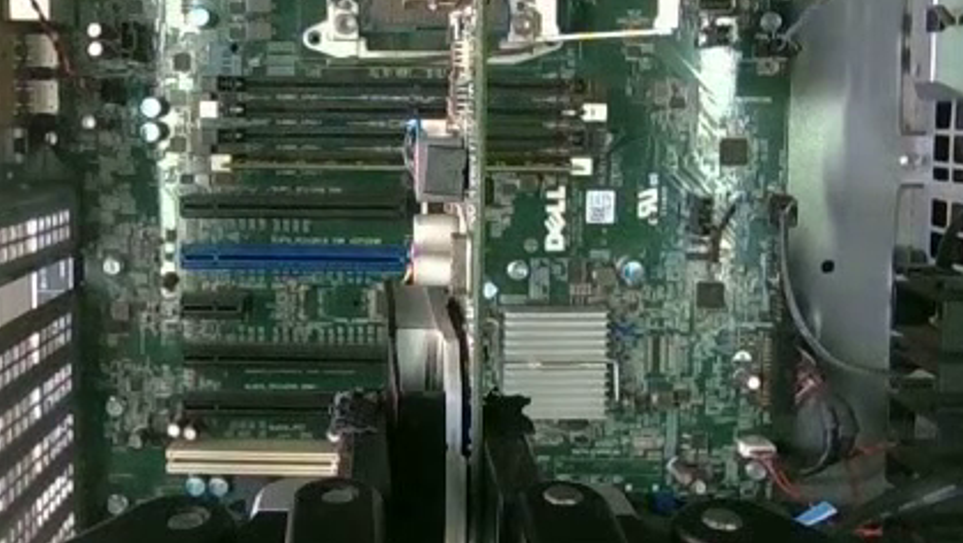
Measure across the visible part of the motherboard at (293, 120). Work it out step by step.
True size ~ 30.0 cm
Opposite edges: (24, 128), (785, 107)
Size in the image = sqrt((785 - 24)**2 + (128 - 107)**2) = 761 px
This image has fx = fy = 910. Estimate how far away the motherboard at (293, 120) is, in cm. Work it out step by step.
Depth = focal length * true size / size in the image = 910 * 30.0 / 761 = 35.9 cm
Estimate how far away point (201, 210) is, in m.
0.358
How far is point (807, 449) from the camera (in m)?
0.365
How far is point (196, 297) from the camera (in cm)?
36.4
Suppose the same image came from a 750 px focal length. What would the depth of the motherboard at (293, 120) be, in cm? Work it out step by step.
Depth = focal length * true size / size in the image = 750 * 30.0 / 761 = 29.6 cm
